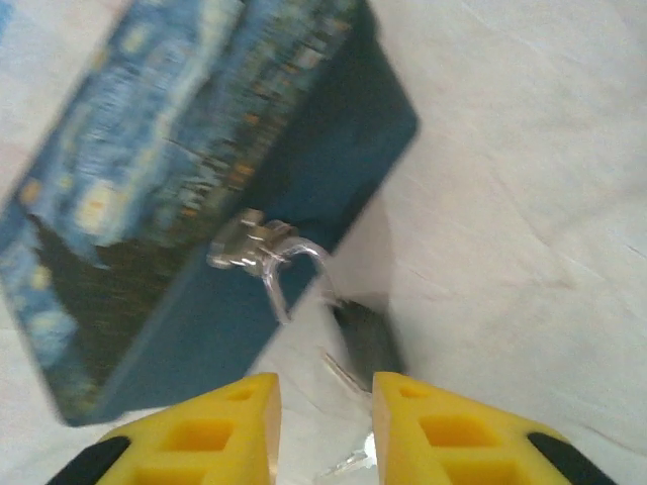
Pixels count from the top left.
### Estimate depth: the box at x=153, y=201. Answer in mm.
138

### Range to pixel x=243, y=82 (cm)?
13.2

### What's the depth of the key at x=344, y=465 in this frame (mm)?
159

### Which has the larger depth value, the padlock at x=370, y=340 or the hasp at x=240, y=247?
padlock

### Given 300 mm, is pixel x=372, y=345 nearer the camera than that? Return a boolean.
True

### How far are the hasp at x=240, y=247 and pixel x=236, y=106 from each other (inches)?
1.8

